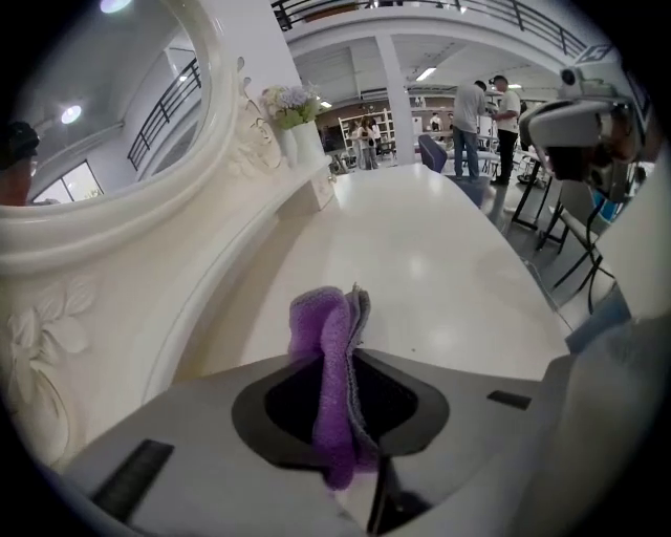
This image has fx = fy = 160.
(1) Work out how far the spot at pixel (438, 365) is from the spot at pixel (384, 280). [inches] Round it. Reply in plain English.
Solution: Straight-line distance, the spot at pixel (438, 365) to the spot at pixel (384, 280): 4 inches.
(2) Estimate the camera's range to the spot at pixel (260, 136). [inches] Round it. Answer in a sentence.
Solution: Looking through the camera, the spot at pixel (260, 136) is about 10 inches away.
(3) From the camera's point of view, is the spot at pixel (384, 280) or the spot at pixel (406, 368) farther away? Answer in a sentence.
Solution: Of the pair the spot at pixel (406, 368) and the spot at pixel (384, 280), the one farther out is the spot at pixel (384, 280).
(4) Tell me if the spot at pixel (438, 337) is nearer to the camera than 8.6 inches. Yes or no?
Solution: yes
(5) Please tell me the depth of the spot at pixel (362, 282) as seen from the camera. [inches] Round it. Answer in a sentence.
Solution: The spot at pixel (362, 282) is at a depth of 7 inches.
